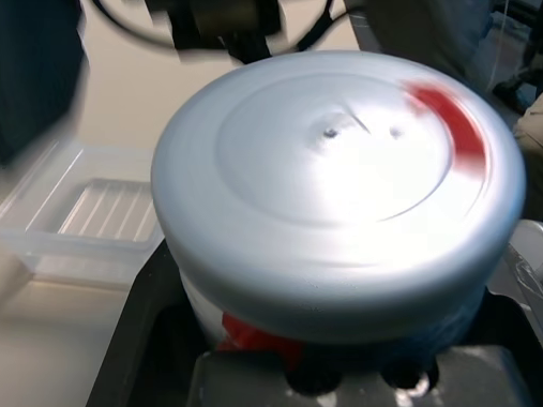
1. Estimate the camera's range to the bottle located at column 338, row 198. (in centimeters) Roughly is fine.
7cm.
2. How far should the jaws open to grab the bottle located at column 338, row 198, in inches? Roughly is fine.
2in.
